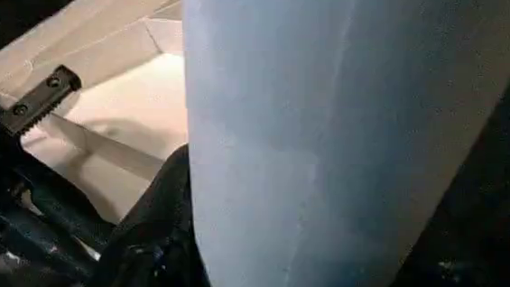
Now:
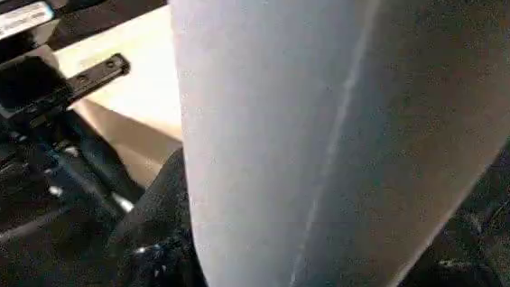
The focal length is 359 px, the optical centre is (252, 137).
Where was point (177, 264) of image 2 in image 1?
on the gripper
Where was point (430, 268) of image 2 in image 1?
on the gripper
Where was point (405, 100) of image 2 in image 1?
moved
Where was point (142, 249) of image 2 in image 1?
on the gripper
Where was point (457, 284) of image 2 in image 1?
on the gripper
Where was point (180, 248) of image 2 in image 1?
on the gripper
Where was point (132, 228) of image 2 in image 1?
on the gripper
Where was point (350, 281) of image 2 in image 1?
on the gripper
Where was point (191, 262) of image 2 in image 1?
on the gripper
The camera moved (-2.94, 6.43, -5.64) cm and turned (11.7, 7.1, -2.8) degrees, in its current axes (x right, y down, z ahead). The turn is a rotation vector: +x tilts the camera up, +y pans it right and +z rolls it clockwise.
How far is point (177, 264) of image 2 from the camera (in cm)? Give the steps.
In image 1: it moves with the camera, so can't triangulate
Depth by eye ≈ 7.2 cm
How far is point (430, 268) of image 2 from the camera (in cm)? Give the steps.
In image 1: it moves with the camera, so can't triangulate
Depth by eye ≈ 6.9 cm
